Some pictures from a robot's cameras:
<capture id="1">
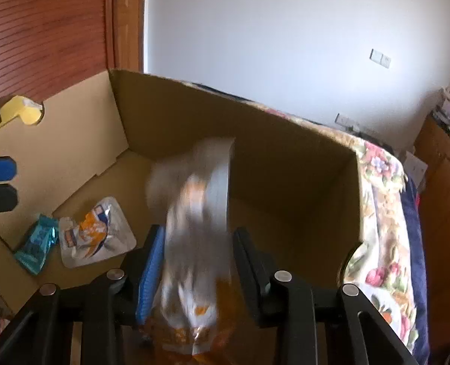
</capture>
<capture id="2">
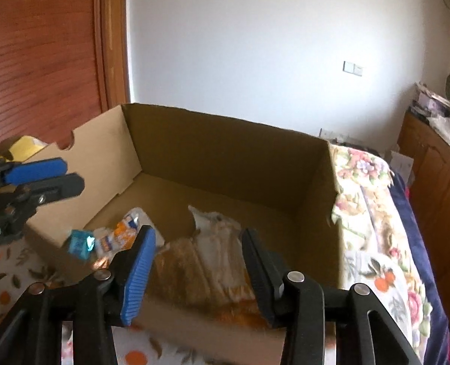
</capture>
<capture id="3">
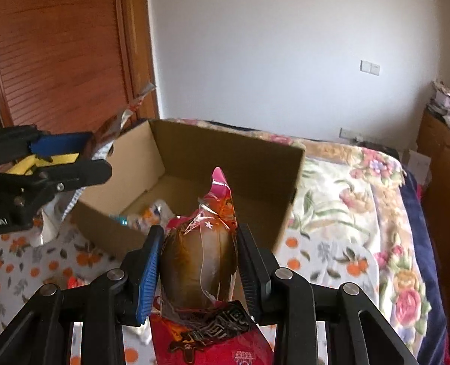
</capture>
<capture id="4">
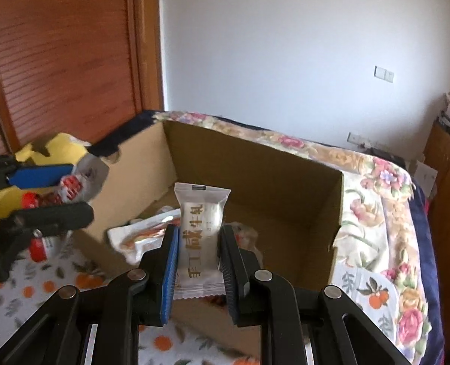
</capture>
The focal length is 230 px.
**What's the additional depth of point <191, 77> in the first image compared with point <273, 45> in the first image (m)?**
Approx. 0.40 meters

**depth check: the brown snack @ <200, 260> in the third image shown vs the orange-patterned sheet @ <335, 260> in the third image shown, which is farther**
The orange-patterned sheet

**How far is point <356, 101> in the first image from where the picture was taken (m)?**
Approx. 1.50 meters

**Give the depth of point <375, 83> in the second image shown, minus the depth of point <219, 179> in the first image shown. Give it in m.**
1.30 meters

